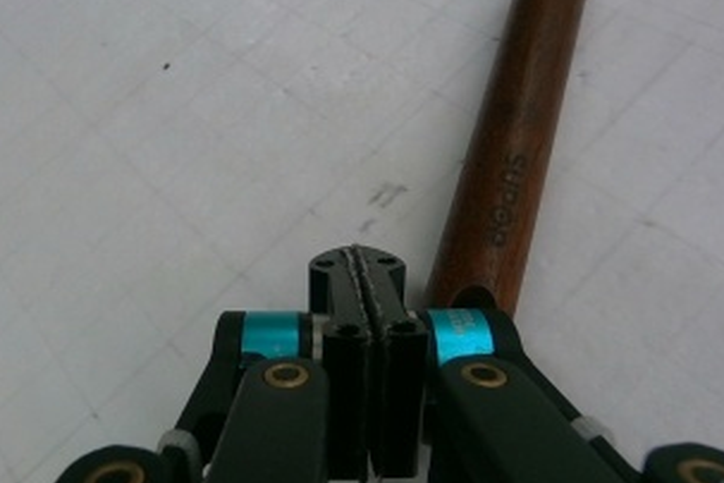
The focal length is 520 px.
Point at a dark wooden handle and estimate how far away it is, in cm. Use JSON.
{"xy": [479, 266], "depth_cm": 10.6}
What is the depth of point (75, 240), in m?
0.149
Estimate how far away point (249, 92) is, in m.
0.156
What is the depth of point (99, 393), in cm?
12.7
